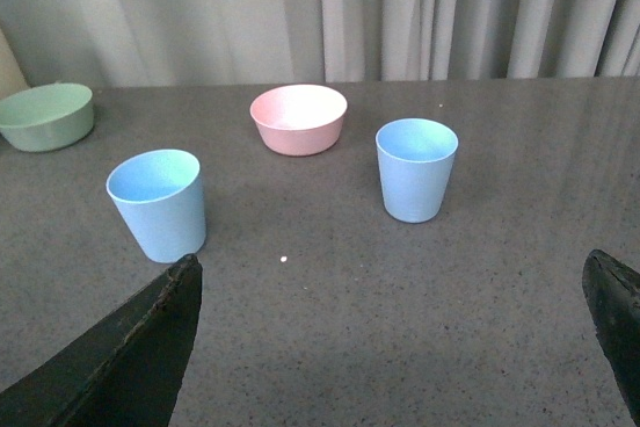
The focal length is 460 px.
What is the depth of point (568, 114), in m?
0.65
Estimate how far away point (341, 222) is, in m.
0.46
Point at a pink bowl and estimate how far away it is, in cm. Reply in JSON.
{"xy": [297, 117], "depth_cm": 62.9}
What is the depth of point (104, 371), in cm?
6.6
